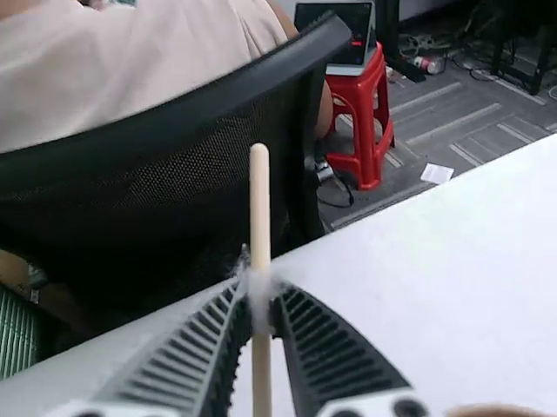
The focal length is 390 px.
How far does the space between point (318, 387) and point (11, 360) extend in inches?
44.01

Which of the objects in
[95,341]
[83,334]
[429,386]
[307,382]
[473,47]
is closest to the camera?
[307,382]

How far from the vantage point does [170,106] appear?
0.317 m

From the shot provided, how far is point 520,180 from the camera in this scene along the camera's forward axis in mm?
421

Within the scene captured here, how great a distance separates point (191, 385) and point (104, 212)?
0.371 meters

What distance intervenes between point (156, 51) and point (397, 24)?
1.892m

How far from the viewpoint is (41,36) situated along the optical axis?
12.96 inches

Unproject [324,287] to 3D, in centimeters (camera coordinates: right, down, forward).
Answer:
(4.3, 7.4, 37.4)

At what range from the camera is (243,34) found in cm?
36.8

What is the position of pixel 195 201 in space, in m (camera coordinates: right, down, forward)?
(-0.096, -0.009, 0.451)

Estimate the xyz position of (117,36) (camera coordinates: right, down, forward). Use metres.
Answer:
(-0.140, -0.150, 0.343)

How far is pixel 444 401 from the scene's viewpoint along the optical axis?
292 millimetres

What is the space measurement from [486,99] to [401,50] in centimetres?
56.4

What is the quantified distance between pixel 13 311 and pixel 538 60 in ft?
7.410

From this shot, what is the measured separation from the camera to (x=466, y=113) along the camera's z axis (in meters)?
1.682

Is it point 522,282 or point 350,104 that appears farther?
point 350,104

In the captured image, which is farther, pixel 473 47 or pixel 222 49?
pixel 473 47

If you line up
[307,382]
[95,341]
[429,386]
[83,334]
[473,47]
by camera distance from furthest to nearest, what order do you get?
[473,47], [83,334], [95,341], [429,386], [307,382]

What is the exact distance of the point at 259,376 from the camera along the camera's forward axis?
5.06 inches

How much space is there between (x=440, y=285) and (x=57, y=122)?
1.201 ft

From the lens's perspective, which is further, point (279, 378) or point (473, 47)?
point (473, 47)

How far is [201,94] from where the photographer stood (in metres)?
0.320

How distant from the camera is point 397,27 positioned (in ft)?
6.365
